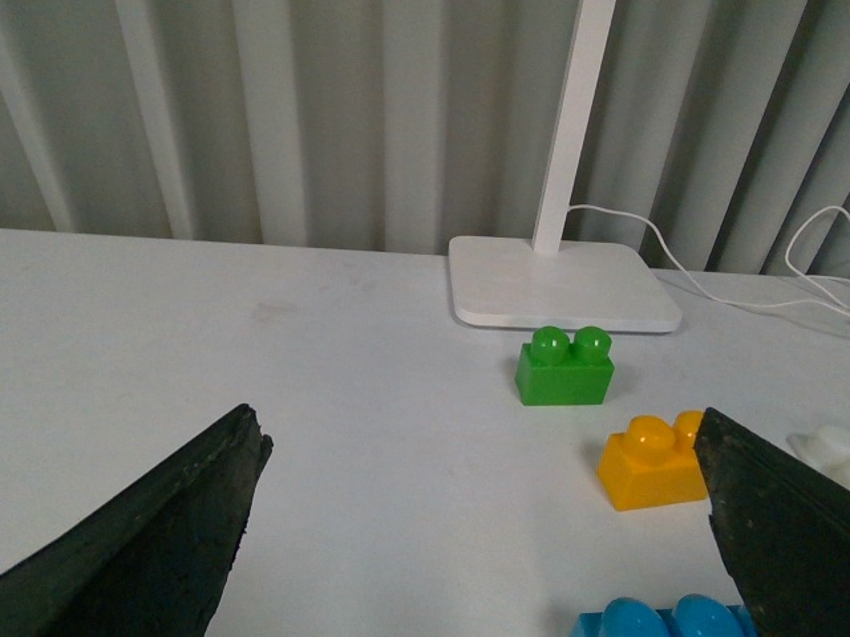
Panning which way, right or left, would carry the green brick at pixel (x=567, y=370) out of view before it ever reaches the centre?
left
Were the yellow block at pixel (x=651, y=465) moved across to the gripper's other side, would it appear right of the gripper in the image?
no
